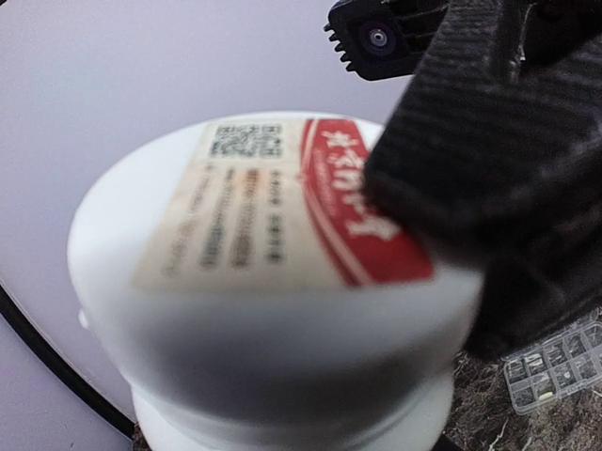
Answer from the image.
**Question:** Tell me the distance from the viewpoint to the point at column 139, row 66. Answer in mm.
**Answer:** 429 millimetres from the camera.

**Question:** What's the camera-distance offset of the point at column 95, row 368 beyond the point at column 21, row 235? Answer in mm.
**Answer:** Something like 106 millimetres.

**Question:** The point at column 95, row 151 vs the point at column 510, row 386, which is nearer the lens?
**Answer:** The point at column 510, row 386.

